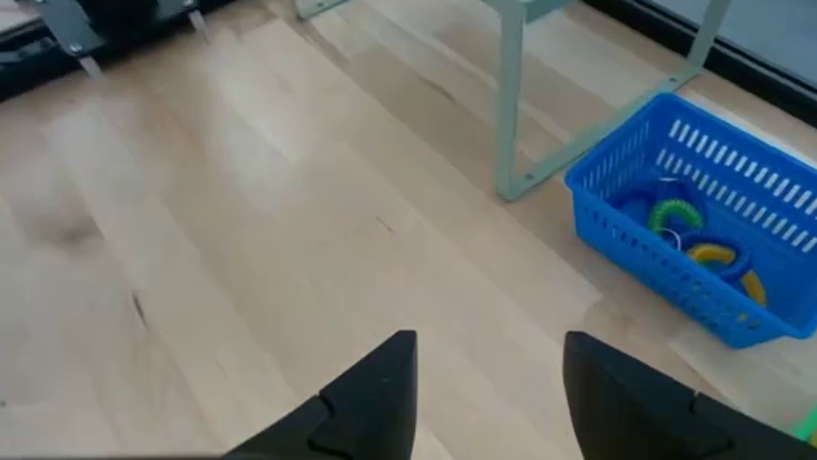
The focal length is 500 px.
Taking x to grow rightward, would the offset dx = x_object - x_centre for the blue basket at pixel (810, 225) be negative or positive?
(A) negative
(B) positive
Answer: B
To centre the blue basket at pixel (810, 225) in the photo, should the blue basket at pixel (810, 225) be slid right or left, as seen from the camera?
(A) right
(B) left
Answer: B
